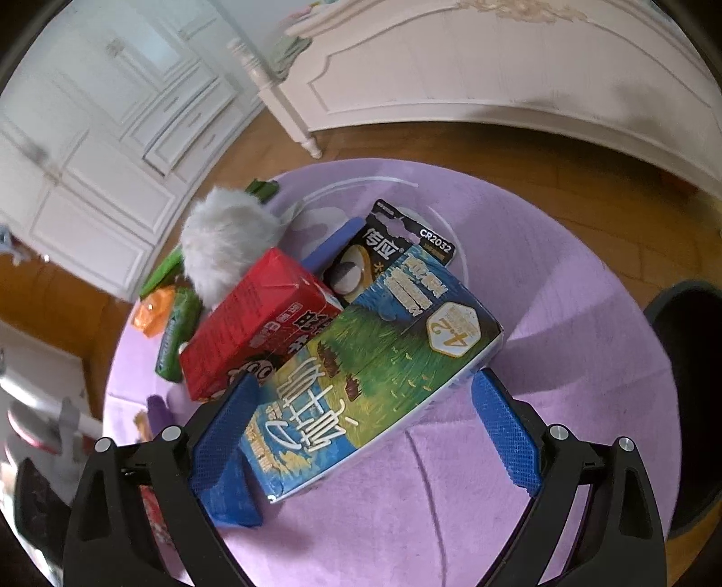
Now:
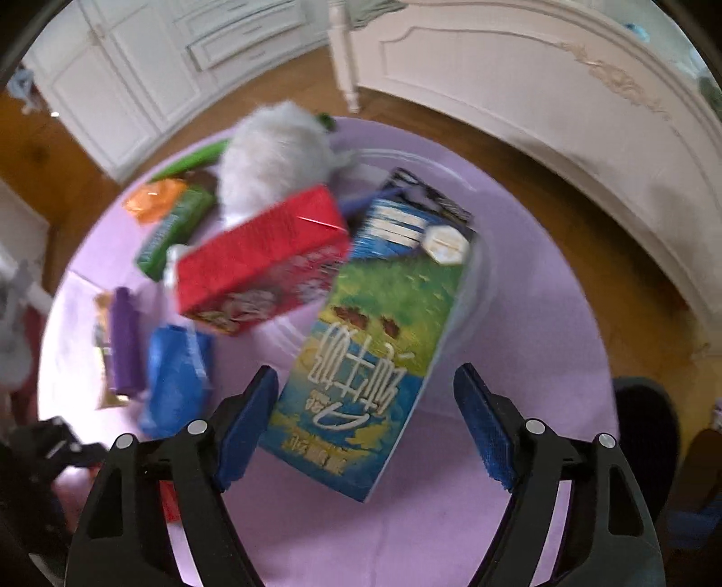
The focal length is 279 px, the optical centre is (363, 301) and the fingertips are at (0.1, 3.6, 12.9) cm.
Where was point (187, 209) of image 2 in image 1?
[180, 312]
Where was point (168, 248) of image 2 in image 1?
[177, 350]
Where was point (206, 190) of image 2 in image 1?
[191, 290]
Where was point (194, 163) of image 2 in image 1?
[168, 270]
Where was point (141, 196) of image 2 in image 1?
[143, 312]
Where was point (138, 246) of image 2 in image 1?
[156, 356]
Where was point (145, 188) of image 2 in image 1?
[143, 303]
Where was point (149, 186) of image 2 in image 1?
[145, 301]
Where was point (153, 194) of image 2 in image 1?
[151, 307]
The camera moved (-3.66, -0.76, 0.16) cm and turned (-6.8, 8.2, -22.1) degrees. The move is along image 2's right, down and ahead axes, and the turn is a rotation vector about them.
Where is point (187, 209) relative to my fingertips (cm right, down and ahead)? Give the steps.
Same point in image 1: (180, 312)
Lens distortion: large, but it has little effect on this depth
With the camera's turn undone = (180, 312) rotated by (6.8, -8.2, 22.1) degrees = (131, 191)
Disparity in x = 131 - 187 = -56 px
Pixels from centre = 131 - 363 = -232 px
Depth = (focal length * move right - pixels from centre * move ahead) / disparity = (279 * (-3.66) - (-232) * 0.16) / (-56) = (-1021.14 - (-37.12)) / (-56) = -984.02 / (-56) = 17.6 cm
Right of the camera ~ -13.6 cm
Down from the camera ~ -7.1 cm
From the fingertips = (right, down, depth) - fingertips = (-13.6, -7.1, 17.6) - (0.1, 3.6, 12.9) = (-13.7, -10.7, 4.7) cm
Between the fingers? no
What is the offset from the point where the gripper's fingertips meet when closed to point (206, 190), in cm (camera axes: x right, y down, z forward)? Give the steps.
Same point in image 1: (191, 290)
Lens distortion: large, but it has little effect on this depth
With the camera's turn undone = (191, 290) rotated by (6.8, -8.2, 22.1) degrees = (152, 173)
Disparity in x = 152 - 206 = -54 px
Pixels from centre = 152 - 363 = -211 px
Depth = (focal length * move right - pixels from centre * move ahead) / disparity = (279 * (-3.66) - (-211) * 0.16) / (-54) = (-1021.14 - (-33.76)) / (-54) = -987.38 / (-54) = 18.3 cm
Right of the camera ~ -12.4 cm
Down from the camera ~ -8.8 cm
From the fingertips = (right, down, depth) - fingertips = (-12.4, -8.8, 18.3) - (0.1, 3.6, 12.9) = (-12.5, -12.4, 5.4) cm
Between the fingers? no
